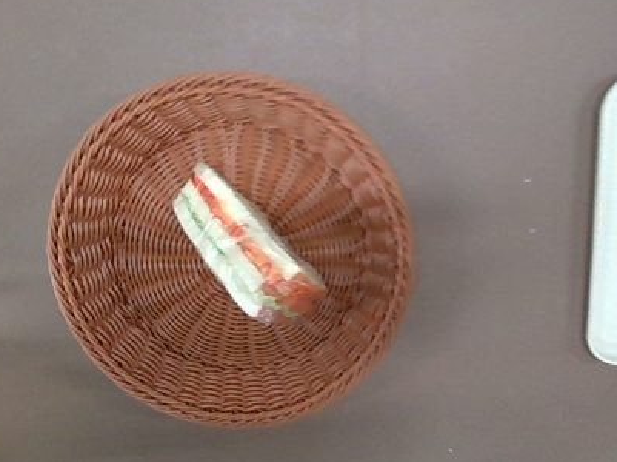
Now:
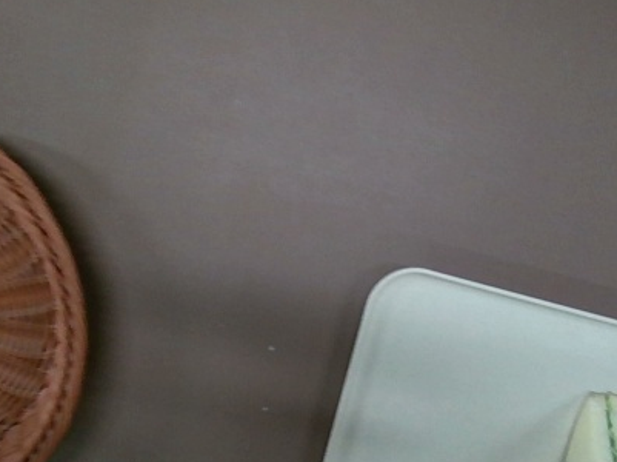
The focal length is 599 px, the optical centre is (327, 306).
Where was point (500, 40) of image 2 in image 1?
out of view
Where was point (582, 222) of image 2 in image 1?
out of view
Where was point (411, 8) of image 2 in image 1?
out of view
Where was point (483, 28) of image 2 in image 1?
out of view
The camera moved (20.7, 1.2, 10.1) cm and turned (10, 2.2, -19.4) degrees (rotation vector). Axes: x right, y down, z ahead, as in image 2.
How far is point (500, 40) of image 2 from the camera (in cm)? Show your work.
In image 1: out of view, so can't triangulate
Depth ≈ 39.6 cm
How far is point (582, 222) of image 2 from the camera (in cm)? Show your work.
In image 1: out of view, so can't triangulate
Depth ≈ 41.2 cm
